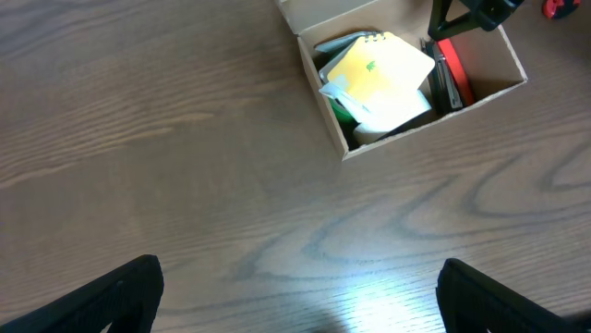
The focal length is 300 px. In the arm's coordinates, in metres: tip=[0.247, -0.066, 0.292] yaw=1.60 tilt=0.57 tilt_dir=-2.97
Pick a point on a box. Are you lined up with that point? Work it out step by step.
Box: at (323, 19)
Where the gripper would land: (316, 217)
Gap right in the image ~ 0.009 m
Gap up in the image ~ 0.211 m
Image right, in the arm's axes = (cos(yaw), sin(yaw)) = (cos(1.60), sin(1.60)) = (-0.029, 1.000)
Image up, in the arm's axes = (-sin(yaw), cos(yaw)) = (-1.000, -0.029)
Move = gap right * image right + gap up * image up = 0.009 * (-0.029, 1.000) + 0.211 * (-1.000, -0.029) = (-0.211, 0.003) m
New position = tip + move = (0.247, -0.066) + (-0.211, 0.003) = (0.036, -0.063) m
Distance to move = sqrt((-0.211)**2 + 0.003**2) = 0.211 m
Lined up (within 0.02 m)? 0.211 >= 0.02, so no
